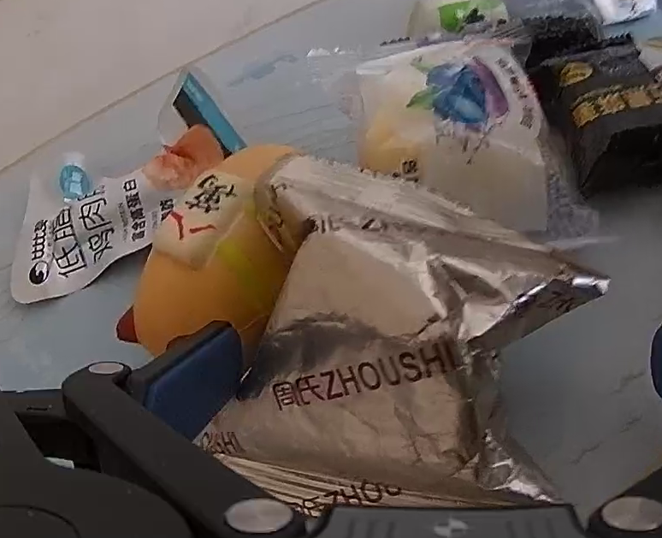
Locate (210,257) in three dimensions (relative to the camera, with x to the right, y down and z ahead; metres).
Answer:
(-0.031, -0.003, 0.163)

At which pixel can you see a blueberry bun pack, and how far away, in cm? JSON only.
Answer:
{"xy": [454, 126], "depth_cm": 17.1}

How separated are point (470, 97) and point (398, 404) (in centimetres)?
9.6

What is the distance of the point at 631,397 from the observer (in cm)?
15.3

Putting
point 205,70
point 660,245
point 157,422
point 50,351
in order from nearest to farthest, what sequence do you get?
point 157,422, point 660,245, point 50,351, point 205,70

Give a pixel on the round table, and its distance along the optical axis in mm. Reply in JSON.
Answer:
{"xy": [129, 5], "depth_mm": 398}

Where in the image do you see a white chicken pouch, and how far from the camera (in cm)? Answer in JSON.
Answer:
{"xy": [85, 227], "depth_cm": 23.3}

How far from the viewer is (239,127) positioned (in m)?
0.272

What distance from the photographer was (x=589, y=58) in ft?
0.656

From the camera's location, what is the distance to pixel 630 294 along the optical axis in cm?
17.3

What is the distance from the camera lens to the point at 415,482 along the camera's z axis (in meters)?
0.129

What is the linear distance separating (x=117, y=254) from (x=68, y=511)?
0.567 ft

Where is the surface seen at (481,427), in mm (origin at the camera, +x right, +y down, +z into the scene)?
(29, 33, 126)

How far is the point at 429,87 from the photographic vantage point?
18.3 centimetres

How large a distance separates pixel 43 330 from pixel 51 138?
129 mm

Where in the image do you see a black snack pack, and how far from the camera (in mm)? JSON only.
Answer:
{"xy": [616, 116], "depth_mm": 181}

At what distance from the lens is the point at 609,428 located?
5.90 inches

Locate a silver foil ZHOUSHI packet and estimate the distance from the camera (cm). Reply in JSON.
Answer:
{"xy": [393, 332], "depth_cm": 12.7}

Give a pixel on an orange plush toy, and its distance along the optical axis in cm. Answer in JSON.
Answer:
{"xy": [215, 253], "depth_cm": 16.3}

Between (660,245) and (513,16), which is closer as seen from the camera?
(660,245)

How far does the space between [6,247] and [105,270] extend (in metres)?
0.065

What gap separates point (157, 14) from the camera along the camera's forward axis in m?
0.375

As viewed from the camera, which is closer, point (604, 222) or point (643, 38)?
point (604, 222)
